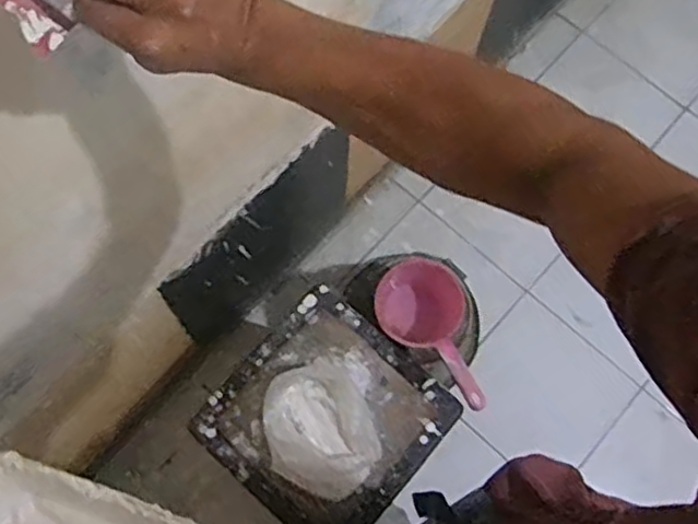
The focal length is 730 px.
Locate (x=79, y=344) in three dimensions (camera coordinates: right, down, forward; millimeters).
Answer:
(-349, 106, 936)

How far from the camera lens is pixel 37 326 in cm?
77.9

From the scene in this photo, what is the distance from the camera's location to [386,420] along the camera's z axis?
1014 millimetres

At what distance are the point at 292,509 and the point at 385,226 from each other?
2.135 ft

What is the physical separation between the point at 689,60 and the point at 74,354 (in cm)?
146.3

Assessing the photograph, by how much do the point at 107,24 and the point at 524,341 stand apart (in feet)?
3.679

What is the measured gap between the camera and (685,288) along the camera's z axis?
1.120 feet

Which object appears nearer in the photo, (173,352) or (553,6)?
(173,352)

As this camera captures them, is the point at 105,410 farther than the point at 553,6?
No

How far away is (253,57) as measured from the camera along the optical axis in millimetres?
441

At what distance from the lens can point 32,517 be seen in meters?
0.419

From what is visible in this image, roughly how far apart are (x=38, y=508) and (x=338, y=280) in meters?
1.083

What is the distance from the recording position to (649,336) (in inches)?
13.94

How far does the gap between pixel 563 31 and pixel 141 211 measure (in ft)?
3.900

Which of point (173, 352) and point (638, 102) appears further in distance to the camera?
point (638, 102)

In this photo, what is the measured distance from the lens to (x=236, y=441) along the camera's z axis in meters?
1.011

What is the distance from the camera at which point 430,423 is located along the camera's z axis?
3.443 ft

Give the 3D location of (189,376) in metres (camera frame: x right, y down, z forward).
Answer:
(-0.299, 0.215, 1.358)

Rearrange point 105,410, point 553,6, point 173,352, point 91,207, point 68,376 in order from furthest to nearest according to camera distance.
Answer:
1. point 553,6
2. point 173,352
3. point 105,410
4. point 68,376
5. point 91,207

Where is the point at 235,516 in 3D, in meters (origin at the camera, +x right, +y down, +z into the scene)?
(-0.208, 0.466, 1.321)

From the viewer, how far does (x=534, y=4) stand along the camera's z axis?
5.177 ft

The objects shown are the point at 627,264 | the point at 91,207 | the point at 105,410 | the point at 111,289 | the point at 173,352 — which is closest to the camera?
the point at 627,264

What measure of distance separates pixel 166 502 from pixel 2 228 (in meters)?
0.781
